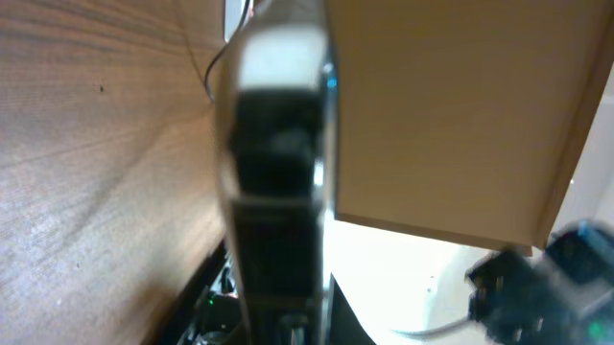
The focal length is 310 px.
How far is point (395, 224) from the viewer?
2.870 feet

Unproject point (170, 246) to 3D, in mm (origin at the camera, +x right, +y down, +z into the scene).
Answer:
(-163, 88, 369)

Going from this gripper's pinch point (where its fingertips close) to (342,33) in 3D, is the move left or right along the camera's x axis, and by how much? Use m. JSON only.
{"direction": "right", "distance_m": 0.086}

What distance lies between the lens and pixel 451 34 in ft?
2.410

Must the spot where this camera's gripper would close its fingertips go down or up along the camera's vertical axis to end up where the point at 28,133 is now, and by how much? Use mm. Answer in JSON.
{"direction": "up", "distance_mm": 57}

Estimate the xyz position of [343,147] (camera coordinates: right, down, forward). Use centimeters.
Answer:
(9.8, -7.0, 84.5)

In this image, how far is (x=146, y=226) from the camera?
12.38 inches

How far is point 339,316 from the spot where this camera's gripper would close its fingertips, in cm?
3.2

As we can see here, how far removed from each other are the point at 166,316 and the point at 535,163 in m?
0.880

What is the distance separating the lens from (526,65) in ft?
2.396

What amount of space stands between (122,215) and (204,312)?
0.710 ft

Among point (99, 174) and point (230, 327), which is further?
point (230, 327)

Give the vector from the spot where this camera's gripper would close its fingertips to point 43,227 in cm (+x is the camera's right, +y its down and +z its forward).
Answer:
(-16.8, 0.1, 10.2)

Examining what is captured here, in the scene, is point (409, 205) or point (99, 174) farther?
point (409, 205)

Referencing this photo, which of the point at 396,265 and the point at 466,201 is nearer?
the point at 466,201

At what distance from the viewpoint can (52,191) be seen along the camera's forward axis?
0.200 metres

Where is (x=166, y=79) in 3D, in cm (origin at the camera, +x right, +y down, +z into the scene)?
(-14.2, -9.5, 31.3)

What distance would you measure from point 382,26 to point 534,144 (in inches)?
18.94

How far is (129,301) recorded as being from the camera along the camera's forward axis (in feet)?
0.990

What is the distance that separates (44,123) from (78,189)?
53 millimetres

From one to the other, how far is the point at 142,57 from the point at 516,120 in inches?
32.45

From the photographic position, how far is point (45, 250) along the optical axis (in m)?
0.201

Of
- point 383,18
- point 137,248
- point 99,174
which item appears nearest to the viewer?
point 99,174

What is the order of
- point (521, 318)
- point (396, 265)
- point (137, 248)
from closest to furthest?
point (521, 318) < point (137, 248) < point (396, 265)

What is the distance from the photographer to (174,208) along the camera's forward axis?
0.367m

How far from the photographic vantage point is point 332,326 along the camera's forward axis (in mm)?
62

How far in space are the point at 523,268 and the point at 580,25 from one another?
2.412ft
